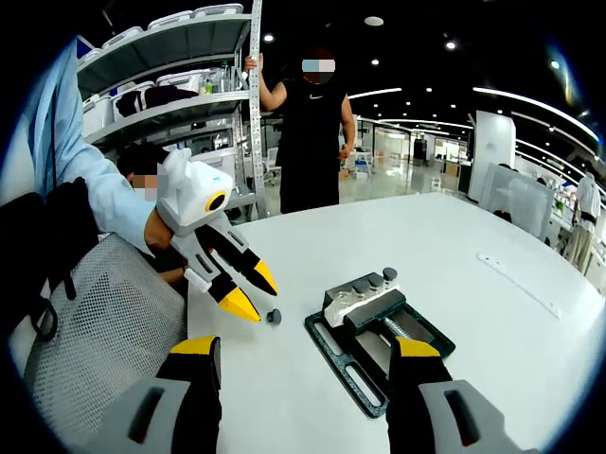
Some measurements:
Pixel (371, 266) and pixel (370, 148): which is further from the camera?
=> I think pixel (370, 148).
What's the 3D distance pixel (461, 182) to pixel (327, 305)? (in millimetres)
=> I get 5451 mm.
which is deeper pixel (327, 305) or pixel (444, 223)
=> Pixel (444, 223) is farther.
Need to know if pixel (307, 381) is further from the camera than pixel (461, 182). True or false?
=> false
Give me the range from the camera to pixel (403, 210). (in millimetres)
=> Approximately 593 mm.
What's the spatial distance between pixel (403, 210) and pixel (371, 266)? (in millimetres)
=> That's roughly 356 mm.
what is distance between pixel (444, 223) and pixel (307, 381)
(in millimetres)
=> About 567 mm apart.
